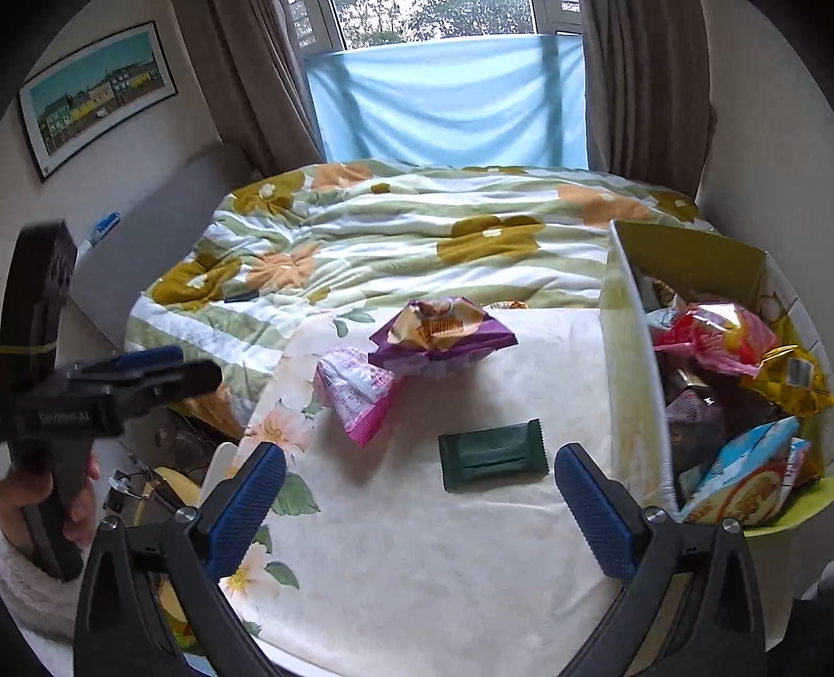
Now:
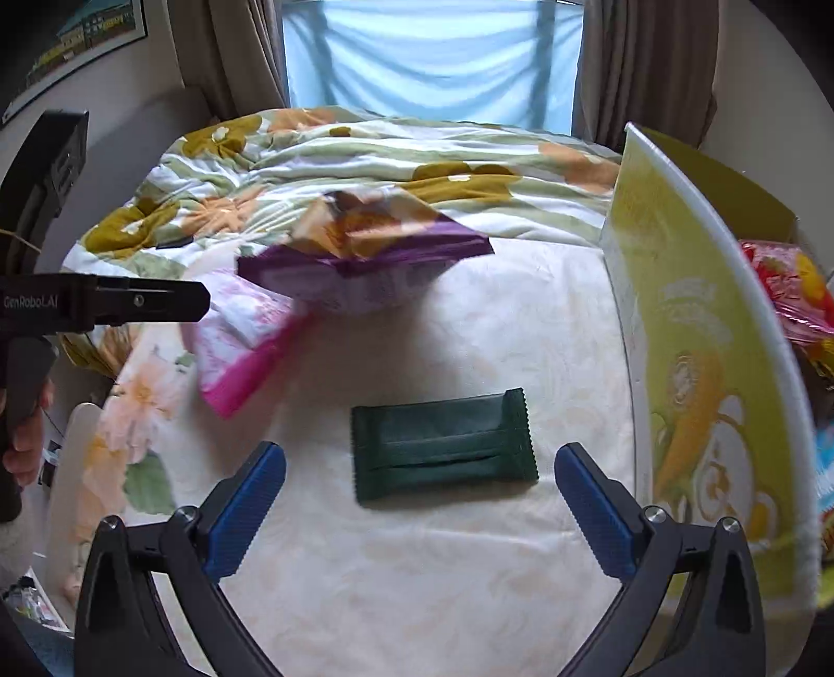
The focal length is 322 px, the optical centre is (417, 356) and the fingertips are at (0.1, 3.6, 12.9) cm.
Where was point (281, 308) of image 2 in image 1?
[386, 375]
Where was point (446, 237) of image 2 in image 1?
[490, 335]
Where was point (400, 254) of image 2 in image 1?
[464, 347]
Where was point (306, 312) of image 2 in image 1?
[402, 377]
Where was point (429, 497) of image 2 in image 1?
[486, 483]
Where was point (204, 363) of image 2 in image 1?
[344, 414]
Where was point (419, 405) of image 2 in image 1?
[479, 432]
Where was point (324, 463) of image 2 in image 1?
[422, 470]
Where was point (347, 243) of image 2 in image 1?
[432, 340]
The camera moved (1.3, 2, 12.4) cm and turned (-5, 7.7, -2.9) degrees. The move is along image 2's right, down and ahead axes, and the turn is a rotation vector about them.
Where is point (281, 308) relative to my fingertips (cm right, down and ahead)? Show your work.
In image 1: (386, 375)
Lens distortion: too large to triangulate
Depth by eye ≈ 18.7 cm
Right of the camera ≈ -8.5 cm
Down from the camera ≈ -3.0 cm
From the fingertips = (right, down, depth) - fingertips = (-8.5, -3.0, 18.7) - (0.1, 3.6, 12.9) = (-8.6, -6.6, 5.8) cm
If I closed now, would that point be between the fingertips? no
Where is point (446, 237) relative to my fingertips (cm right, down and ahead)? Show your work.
In image 1: (490, 335)
Lens distortion: small
Corrected for the turn = (490, 335) rotated by (5, -7.7, 2.9) degrees = (448, 310)
Disparity in y = 310 - 237 = 73 px
Pixels from centre = 310 - 356 = -46 px
Depth = (focal length * move down - pixels from centre * move ahead) / disparity = (322 * 2 - (-46) * 12.4) / 73 = (644 - (-570.4)) / 73 = 1214.4 / 73 = 16.6 cm
Right of the camera ≈ 1.6 cm
Down from the camera ≈ -6.4 cm
From the fingertips = (right, down, depth) - fingertips = (1.6, -6.4, 16.6) - (0.1, 3.6, 12.9) = (1.5, -10.0, 3.7) cm
If I closed now, would that point be between the fingertips? no
